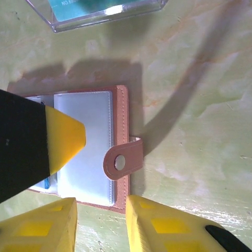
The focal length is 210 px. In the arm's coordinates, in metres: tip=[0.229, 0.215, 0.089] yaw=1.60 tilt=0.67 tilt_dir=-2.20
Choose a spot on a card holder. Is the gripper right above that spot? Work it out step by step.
Card holder: at (122, 116)
Where the gripper would land: (153, 168)
Offset right in the picture: about -0.022 m
Offset up in the picture: about 0.041 m
Picture right, in the arm's axes = (cos(yaw), sin(yaw)) = (cos(1.60), sin(1.60)) = (-0.029, 1.000)
Picture up, in the arm's axes = (-sin(yaw), cos(yaw)) = (-1.000, -0.029)
Move = offset right * picture right + offset up * picture up = -0.022 * (-0.029, 1.000) + 0.041 * (-1.000, -0.029) = (-0.040, -0.023) m
New position = tip + move = (0.229, 0.215) + (-0.040, -0.023) = (0.189, 0.192) m
Distance to move = sqrt((-0.040)^2 + (-0.023)^2) = 0.046 m
Lined up (within 0.02 m)? 0.046 >= 0.02, so no
